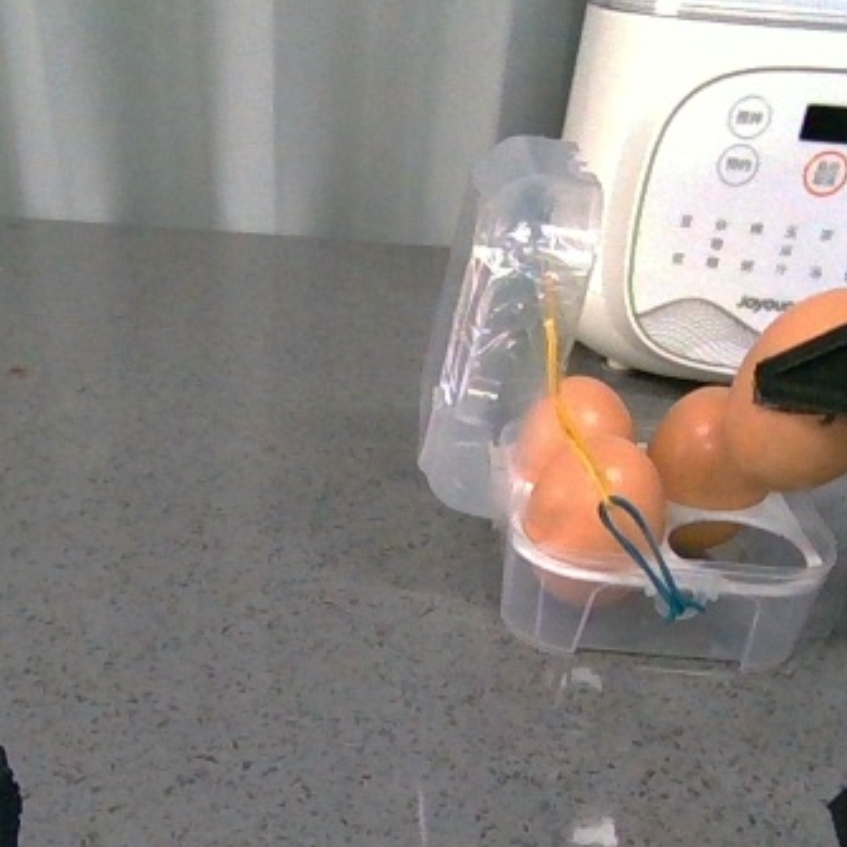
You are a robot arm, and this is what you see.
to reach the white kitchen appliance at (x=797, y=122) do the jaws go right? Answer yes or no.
yes
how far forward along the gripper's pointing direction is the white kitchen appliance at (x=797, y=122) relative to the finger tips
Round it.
Around 16 in forward.
